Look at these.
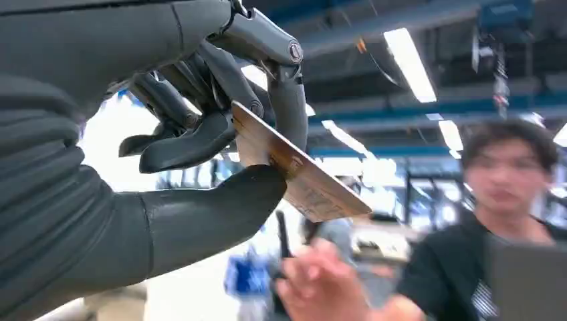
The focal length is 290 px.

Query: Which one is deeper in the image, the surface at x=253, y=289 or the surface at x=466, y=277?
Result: The surface at x=466, y=277.
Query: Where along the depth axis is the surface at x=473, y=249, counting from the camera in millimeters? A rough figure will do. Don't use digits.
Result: Seven hundred thirteen millimetres.
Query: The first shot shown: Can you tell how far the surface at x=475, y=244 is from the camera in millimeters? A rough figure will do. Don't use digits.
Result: Seven hundred eighteen millimetres.
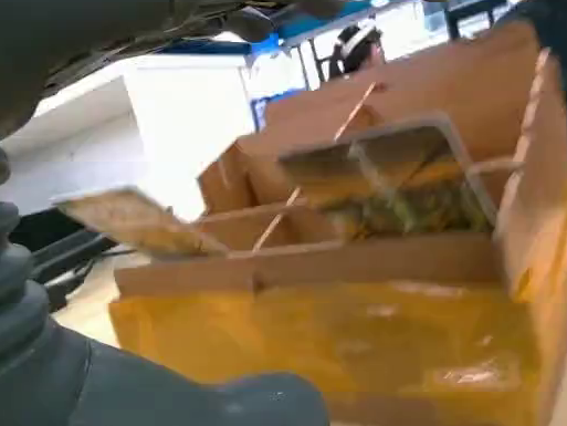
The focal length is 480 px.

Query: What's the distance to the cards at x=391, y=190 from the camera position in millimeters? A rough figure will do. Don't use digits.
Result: One hundred twenty-nine millimetres.
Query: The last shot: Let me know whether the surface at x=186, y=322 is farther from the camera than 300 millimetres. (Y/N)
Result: N.
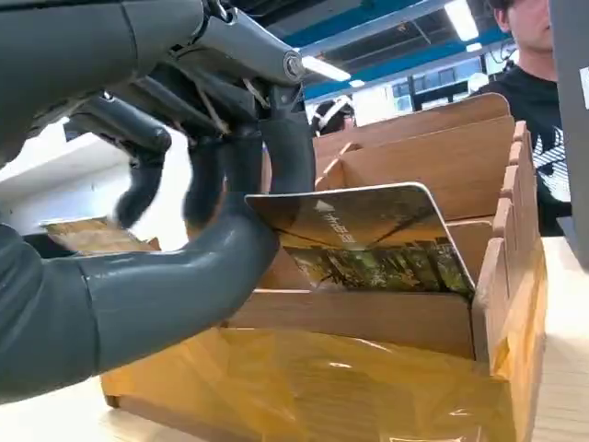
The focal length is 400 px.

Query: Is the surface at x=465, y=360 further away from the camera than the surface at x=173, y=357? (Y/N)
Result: N.
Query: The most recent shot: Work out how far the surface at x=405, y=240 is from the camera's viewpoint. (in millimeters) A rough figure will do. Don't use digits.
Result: Ninety-five millimetres.
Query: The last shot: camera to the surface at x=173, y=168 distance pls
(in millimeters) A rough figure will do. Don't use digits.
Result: Five hundred forty-eight millimetres.
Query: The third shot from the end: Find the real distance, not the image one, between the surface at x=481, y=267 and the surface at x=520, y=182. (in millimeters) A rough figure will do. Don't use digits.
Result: Two hundred twenty-two millimetres.
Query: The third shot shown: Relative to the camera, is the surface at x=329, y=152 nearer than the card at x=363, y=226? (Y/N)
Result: N.
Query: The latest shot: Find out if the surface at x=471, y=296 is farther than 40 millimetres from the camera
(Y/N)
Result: Y.
